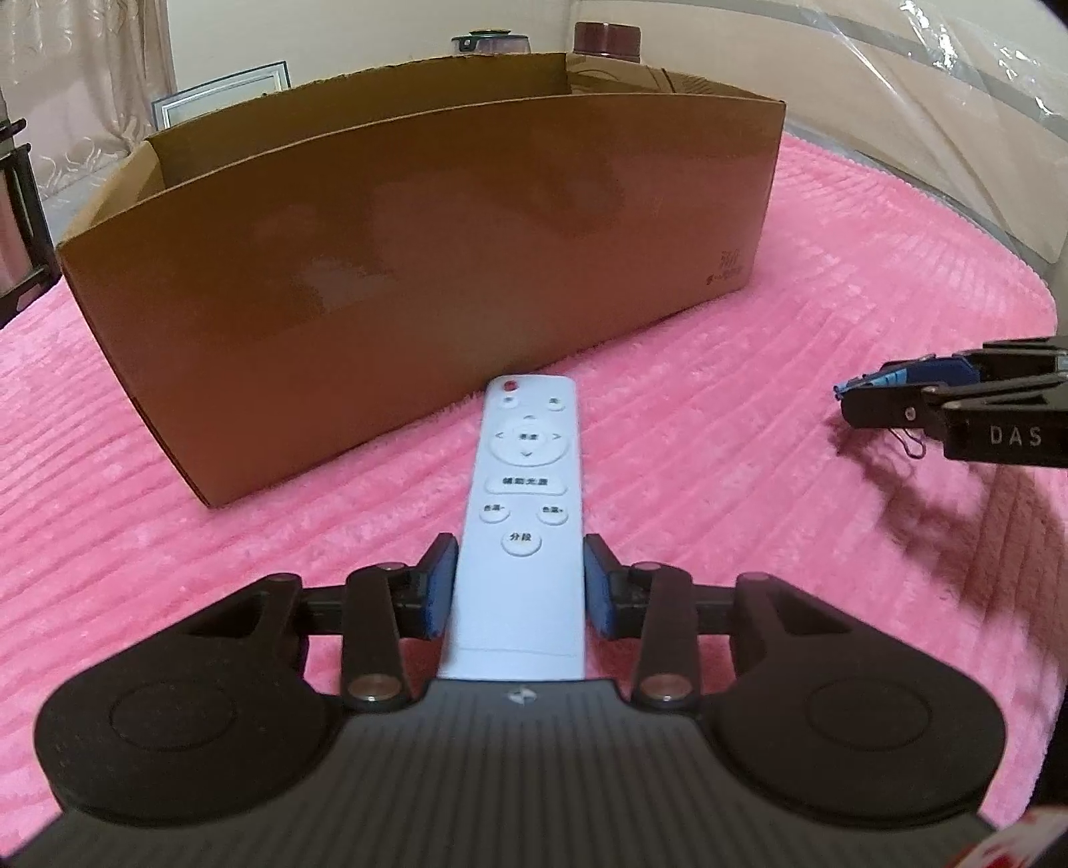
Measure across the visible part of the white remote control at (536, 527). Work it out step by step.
Actual span ≈ 3.7 cm
Edges: (463, 527), (583, 527)
Span in pixels = 583 − 463 = 120 px
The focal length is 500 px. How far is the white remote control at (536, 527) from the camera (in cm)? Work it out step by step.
Depth = focal length × actual span ÷ span in pixels = 500 × 3.7 ÷ 120 = 15.4 cm
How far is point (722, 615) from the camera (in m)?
0.090
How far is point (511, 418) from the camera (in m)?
0.196
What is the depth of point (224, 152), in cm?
24.6
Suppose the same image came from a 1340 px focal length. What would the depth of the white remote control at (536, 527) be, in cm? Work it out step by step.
Depth = focal length × actual span ÷ span in pixels = 1340 × 3.7 ÷ 120 = 41.3 cm
